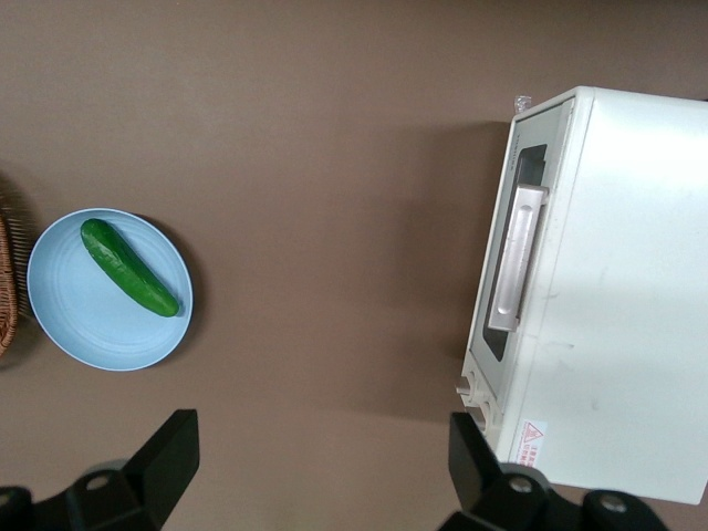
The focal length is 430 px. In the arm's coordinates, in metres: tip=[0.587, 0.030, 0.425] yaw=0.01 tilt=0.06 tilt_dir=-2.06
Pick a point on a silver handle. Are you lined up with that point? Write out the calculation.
Silver handle: pixel (529, 198)
Going straight down, the gripper lands at: (362, 248)
Gap right in the image: about 0.151 m
Gap up in the image: about 0.067 m
Image right, in the arm's axes = (cos(yaw), sin(yaw)) = (cos(0.01), sin(0.01)) = (1.000, 0.010)
Image up, in the arm's axes = (-sin(yaw), cos(yaw)) = (-0.010, 1.000)
Move = gap right * image right + gap up * image up = 0.151 * (1.000, 0.010) + 0.067 * (-0.010, 1.000) = (0.150, 0.069) m
Target = tip + move = (0.587, 0.030) + (0.150, 0.069) = (0.737, 0.099) m
Distance to move = sqrt(0.150^2 + 0.069^2) = 0.165 m
Lined up (within 0.02 m)? 0.165 >= 0.02, so no
